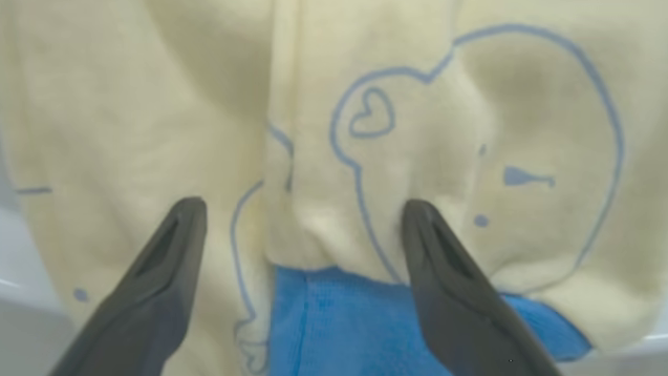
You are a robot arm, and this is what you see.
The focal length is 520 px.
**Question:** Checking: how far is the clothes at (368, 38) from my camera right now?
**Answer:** 0.088 m

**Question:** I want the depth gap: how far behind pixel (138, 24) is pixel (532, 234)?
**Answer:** 0.021 m

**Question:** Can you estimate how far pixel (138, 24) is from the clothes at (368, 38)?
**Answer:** 0.040 m

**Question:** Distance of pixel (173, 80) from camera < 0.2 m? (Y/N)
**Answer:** Y

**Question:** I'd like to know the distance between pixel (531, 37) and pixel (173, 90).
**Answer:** 0.065 m

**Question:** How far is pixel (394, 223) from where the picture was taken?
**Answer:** 0.100 m

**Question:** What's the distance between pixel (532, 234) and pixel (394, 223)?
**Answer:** 0.029 m

